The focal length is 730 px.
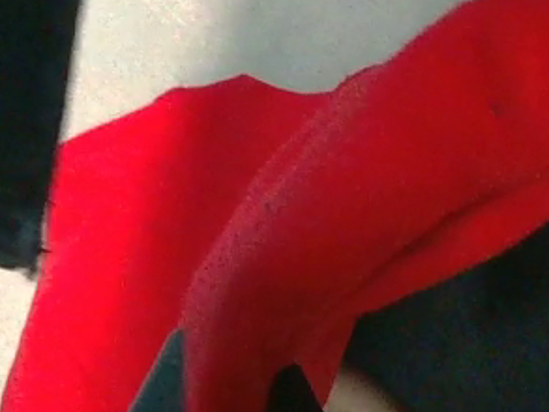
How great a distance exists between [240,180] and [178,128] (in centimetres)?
4.1

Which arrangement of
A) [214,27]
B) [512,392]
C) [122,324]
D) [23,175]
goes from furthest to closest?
[214,27], [122,324], [512,392], [23,175]

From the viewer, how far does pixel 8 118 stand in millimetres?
45

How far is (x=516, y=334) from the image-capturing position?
0.601 feet

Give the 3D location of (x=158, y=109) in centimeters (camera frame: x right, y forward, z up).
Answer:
(-4.9, 30.3, 4.1)

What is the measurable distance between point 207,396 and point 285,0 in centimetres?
27.5

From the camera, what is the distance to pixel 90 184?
0.995 ft

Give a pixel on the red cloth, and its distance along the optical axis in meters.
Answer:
[499, 111], 0.098 meters

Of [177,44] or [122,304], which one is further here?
[177,44]

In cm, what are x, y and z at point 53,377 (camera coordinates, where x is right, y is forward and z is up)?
(-8.1, 27.1, -6.2)

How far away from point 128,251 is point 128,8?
0.566 feet

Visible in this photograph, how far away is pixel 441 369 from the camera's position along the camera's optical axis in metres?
0.189

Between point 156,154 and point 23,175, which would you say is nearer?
point 23,175

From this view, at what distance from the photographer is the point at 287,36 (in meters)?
0.314

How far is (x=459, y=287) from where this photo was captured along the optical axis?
0.195 m

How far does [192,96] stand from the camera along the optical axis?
0.977 ft

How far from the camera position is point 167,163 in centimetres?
28.3

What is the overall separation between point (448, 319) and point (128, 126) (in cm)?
17.0
